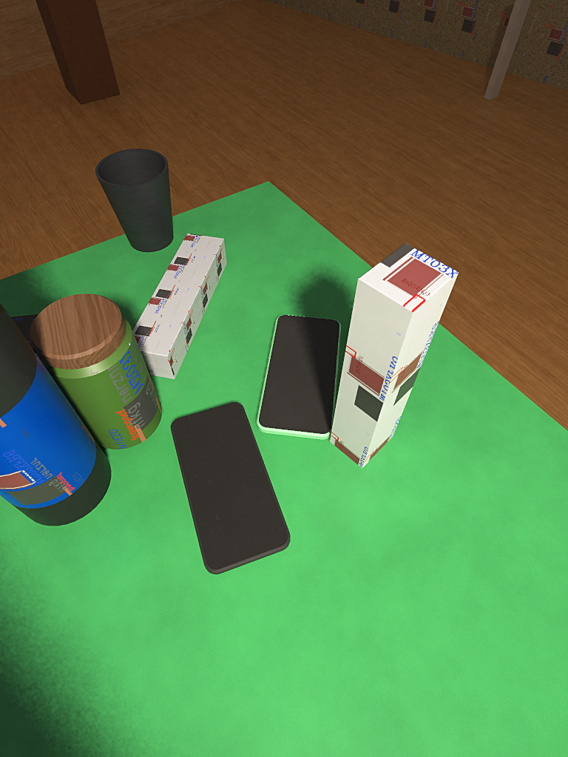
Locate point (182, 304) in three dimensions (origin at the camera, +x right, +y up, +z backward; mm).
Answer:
(-104, 76, -468)

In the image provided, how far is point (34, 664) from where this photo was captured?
0.315m

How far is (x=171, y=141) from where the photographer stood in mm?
2576

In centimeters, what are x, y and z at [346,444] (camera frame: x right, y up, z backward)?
(5.4, -5.7, -39.6)

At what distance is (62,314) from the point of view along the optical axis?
32.9 centimetres

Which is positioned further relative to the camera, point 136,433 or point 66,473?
point 136,433

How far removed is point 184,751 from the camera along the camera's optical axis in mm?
288

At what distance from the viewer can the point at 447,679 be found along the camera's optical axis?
310 mm

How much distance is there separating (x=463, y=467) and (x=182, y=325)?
29.5 cm

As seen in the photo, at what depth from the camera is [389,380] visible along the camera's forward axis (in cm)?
29.6

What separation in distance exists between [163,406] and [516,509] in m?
0.327

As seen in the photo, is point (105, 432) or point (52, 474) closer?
point (52, 474)

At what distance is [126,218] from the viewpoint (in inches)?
20.95

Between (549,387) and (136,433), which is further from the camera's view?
(549,387)

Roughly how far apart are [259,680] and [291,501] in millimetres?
128

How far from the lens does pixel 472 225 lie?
212.0 cm

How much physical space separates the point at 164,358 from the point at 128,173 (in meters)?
0.270
